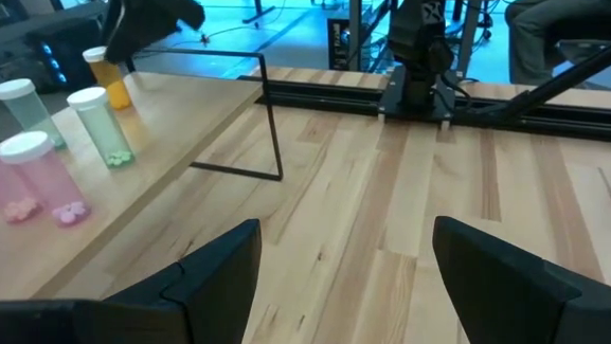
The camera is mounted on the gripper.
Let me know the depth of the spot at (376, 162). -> ~20.0 in
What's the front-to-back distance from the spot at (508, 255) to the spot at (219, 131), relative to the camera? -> ~10.4 in
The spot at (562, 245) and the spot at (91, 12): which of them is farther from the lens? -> The spot at (91, 12)
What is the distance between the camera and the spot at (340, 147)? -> ~21.5 in
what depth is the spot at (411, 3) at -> ~19.3 in
